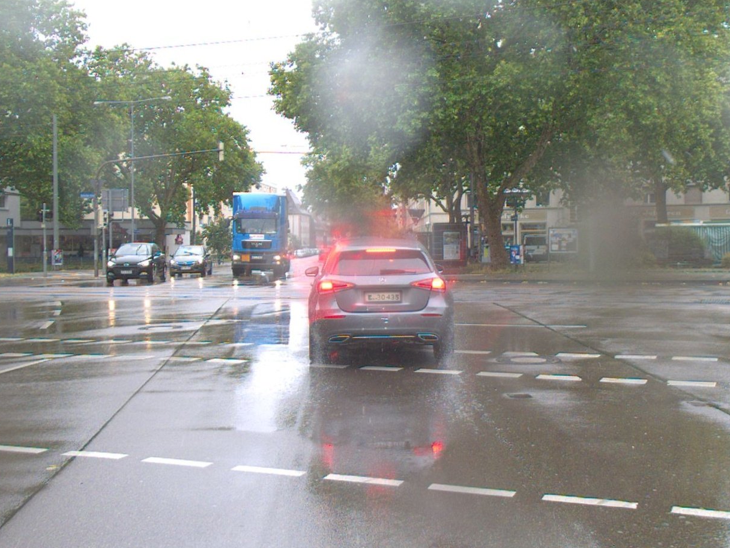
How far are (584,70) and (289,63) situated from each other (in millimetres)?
14252

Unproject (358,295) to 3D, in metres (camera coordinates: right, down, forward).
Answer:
(-0.08, 0.23, 11.09)

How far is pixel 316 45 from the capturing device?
47.4 m

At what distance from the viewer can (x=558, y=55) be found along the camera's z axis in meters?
44.9

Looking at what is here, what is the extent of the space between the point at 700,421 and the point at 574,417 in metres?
1.01

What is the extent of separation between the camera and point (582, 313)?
58.2 ft

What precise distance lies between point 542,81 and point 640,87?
404 cm

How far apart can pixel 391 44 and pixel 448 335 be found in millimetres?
33364

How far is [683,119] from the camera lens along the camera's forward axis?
43.3 metres

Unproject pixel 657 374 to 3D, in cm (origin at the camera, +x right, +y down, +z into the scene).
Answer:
(316, 103, 1057)

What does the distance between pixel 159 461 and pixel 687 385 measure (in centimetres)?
552

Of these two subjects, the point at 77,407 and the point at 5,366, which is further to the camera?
the point at 5,366

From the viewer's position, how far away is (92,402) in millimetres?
9148

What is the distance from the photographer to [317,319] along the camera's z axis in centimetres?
1106

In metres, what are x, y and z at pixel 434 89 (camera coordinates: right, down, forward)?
(3.05, -7.68, 42.11)

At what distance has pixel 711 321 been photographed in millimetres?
15828

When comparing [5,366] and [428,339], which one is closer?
[428,339]

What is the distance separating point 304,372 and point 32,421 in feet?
11.1

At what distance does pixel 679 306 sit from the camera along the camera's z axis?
750 inches

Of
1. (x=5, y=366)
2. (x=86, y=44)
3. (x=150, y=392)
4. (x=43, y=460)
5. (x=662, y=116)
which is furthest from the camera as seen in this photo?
(x=86, y=44)

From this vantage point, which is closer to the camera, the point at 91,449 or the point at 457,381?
the point at 91,449

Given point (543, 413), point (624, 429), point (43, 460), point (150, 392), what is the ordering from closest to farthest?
point (43, 460) → point (624, 429) → point (543, 413) → point (150, 392)

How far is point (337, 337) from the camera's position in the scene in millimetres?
11093
